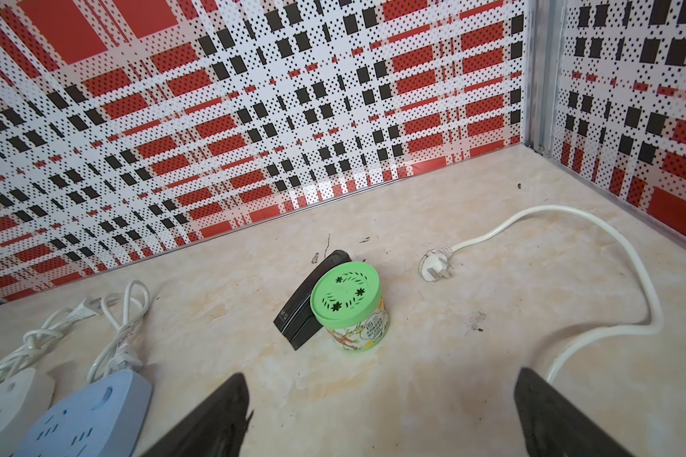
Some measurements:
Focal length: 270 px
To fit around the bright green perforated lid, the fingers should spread 6.6 centimetres.
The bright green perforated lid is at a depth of 24.4 centimetres.
